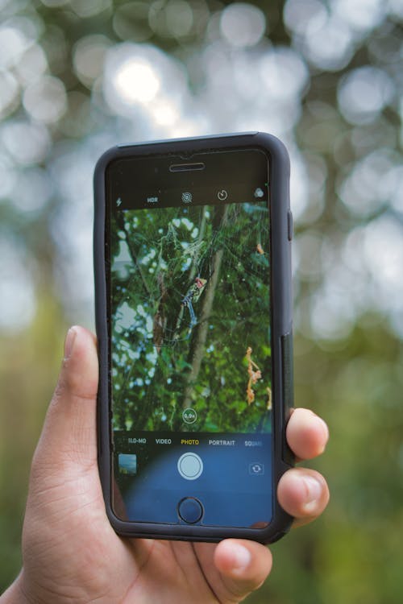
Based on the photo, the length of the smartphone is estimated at 159 millimeters.
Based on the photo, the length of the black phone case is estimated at 156 millimeters.
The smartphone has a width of 77 millimeters.
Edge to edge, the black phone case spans 75 millimeters.
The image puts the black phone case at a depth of 350 millimeters.
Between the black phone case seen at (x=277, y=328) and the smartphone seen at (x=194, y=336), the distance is 34 millimeters.
